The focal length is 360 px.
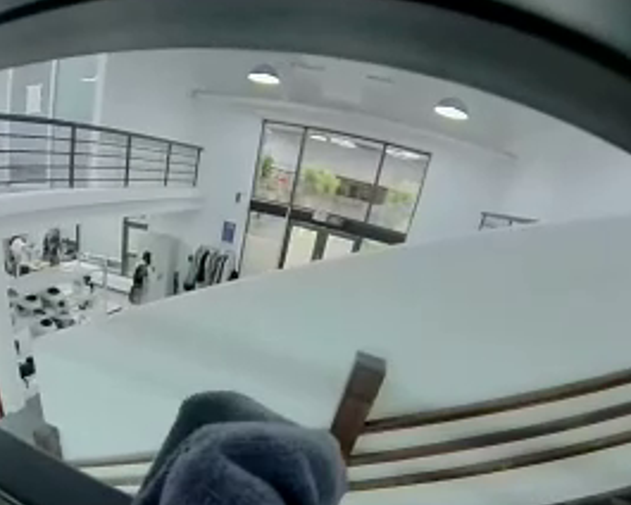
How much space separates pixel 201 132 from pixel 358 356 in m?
7.387

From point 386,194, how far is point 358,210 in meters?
0.662

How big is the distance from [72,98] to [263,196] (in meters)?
4.242

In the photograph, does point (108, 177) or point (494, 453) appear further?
point (108, 177)

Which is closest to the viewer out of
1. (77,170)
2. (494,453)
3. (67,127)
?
(494,453)

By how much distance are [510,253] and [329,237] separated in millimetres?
6610

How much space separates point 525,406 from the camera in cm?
143.1

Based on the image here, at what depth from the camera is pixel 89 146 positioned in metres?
4.804

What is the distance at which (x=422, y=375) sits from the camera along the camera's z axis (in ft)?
5.065

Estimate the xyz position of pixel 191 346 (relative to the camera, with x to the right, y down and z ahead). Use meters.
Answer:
(-0.626, 0.459, 1.723)

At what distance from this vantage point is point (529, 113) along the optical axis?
544.0 centimetres

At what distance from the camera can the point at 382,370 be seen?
147.2 cm

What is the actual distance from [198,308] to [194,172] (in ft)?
22.374

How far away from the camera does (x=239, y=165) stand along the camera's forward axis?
785.3 centimetres

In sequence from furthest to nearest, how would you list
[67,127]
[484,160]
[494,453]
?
[484,160], [67,127], [494,453]

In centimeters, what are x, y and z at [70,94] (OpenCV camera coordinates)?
(-342.2, -262.6, 476.3)

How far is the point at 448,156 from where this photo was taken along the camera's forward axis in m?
7.360

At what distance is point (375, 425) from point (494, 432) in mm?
559

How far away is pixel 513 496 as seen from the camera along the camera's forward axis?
1456 mm

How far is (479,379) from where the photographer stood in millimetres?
1502

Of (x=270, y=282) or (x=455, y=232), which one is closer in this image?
(x=270, y=282)

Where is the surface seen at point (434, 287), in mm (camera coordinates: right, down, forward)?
(490, 126, 1516)

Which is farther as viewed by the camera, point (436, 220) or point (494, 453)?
point (436, 220)
